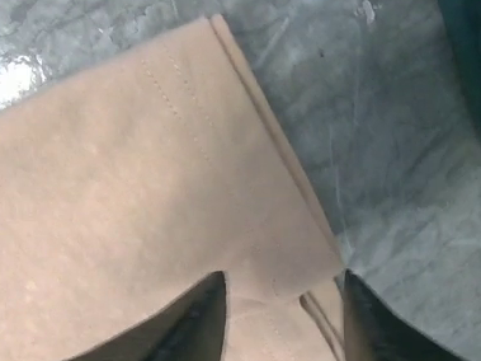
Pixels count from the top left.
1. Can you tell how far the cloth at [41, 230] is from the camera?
approx. 6.5 in
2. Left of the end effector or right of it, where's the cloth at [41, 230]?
left
